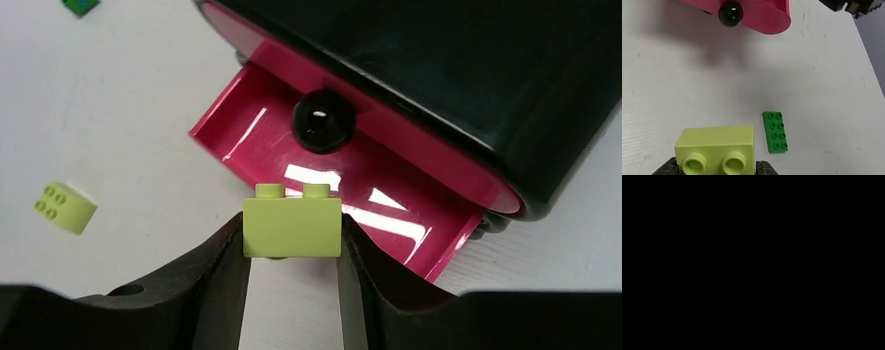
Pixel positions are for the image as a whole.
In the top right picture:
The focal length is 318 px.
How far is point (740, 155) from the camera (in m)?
0.125
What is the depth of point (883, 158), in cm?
62.5
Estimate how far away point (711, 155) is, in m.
0.127
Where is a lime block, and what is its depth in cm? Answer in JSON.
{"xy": [717, 169], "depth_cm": 12.9}
